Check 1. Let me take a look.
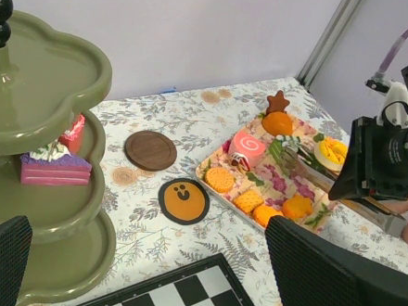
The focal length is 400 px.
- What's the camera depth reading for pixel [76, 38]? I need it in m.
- 0.398 m
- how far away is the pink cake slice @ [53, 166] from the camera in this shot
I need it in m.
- 0.394 m
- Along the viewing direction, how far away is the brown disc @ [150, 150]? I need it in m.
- 0.673 m
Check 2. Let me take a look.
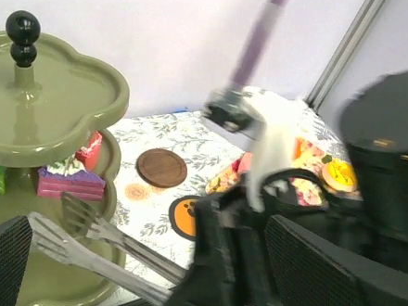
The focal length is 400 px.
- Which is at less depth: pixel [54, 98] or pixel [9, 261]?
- Pixel [9, 261]
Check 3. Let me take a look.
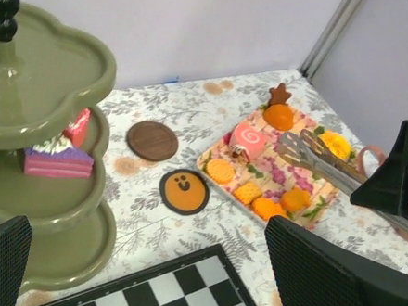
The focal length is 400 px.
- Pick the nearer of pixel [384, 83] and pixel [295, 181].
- Pixel [295, 181]
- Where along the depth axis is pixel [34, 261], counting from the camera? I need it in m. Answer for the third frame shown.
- 0.478 m
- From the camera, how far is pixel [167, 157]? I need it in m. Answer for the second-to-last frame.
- 0.717 m
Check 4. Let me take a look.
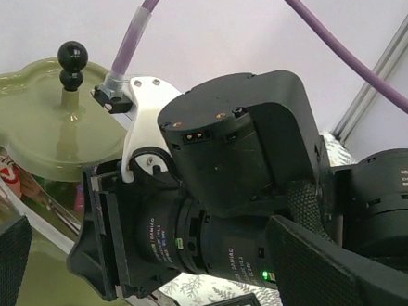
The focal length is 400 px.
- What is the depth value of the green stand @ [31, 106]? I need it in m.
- 0.406 m
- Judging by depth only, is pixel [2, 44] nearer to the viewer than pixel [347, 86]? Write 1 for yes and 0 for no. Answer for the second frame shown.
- 1
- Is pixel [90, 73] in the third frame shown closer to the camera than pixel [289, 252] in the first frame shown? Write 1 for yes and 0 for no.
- 0
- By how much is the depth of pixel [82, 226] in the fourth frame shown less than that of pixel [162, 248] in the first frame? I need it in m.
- 0.265 m
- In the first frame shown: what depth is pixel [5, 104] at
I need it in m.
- 0.319 m
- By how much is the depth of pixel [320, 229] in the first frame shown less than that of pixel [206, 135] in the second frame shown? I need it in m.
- 0.135 m
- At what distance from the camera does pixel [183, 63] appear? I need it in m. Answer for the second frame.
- 0.751 m
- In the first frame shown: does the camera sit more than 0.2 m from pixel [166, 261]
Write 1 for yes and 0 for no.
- 1
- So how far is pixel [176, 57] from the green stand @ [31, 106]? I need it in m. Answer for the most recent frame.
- 0.341 m
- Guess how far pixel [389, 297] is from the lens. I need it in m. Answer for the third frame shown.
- 0.078 m
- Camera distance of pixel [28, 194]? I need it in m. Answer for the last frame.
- 0.384 m
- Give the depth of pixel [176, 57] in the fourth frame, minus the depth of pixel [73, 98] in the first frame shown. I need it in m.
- 0.361 m
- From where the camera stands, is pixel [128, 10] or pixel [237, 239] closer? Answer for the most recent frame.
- Pixel [237, 239]
